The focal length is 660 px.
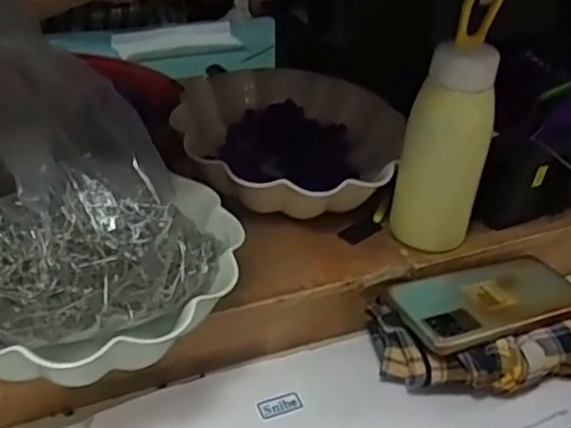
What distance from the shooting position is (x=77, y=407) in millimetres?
476

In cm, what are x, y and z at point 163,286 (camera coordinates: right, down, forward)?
(-7.8, 4.7, 41.8)

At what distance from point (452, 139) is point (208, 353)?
0.249 m

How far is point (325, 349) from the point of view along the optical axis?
0.543 meters

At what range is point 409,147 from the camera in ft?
1.757

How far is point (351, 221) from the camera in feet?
1.922

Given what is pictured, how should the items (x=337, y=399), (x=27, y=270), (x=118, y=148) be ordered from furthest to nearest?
(x=337, y=399) > (x=118, y=148) > (x=27, y=270)

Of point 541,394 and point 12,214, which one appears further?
point 541,394

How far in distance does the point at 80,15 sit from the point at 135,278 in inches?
33.74

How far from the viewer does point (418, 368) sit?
49.0 cm

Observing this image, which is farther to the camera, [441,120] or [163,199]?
[441,120]

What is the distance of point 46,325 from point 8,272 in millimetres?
41

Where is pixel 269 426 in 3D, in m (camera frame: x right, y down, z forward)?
(-0.011, 0.153, 0.475)

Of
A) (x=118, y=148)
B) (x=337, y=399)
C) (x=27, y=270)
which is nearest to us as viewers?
(x=27, y=270)

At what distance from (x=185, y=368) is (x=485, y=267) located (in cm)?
26.6

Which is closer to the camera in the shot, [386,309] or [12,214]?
[12,214]

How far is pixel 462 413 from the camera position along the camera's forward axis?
1.628 ft

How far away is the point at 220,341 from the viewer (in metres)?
0.495

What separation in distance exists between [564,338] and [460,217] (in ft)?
0.402

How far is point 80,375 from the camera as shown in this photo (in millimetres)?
401

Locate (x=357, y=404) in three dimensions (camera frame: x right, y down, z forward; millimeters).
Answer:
(54, 143, 496)

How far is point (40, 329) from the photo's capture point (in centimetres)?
38.9

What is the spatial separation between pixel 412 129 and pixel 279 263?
151 millimetres
